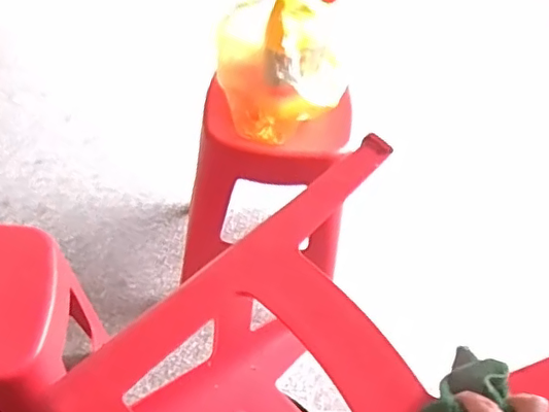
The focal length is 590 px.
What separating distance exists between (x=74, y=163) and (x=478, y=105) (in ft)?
4.256

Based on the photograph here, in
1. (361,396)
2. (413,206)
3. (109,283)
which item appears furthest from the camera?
(413,206)

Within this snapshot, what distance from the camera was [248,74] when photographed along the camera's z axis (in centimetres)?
106.2

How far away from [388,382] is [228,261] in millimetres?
201

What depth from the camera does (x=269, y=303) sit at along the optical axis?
1.909ft

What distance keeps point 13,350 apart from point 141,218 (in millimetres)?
819

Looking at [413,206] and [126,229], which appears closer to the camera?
[126,229]

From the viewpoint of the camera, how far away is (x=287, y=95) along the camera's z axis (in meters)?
1.059

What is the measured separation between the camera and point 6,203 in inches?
57.93

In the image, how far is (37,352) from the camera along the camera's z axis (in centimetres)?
75.5

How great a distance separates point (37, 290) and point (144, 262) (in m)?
0.651

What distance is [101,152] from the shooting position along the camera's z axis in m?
1.748

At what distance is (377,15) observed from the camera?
224.9 cm

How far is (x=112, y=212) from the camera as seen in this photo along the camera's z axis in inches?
61.06

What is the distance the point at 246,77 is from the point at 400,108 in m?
0.995

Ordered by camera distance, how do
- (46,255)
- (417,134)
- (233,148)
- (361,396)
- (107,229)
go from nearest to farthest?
1. (361,396)
2. (46,255)
3. (233,148)
4. (107,229)
5. (417,134)

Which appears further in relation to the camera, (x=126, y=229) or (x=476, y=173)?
(x=476, y=173)

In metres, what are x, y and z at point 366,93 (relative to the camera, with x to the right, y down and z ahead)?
(0.271, -0.333, 1.943)

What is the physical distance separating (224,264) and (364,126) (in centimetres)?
132.6

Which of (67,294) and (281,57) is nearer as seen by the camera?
(67,294)

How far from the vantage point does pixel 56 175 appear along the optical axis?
162.8cm

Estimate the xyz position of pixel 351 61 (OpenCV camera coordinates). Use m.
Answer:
(0.232, -0.443, 2.011)

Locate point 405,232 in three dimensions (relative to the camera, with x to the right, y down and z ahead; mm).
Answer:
(353, 82, 1685)
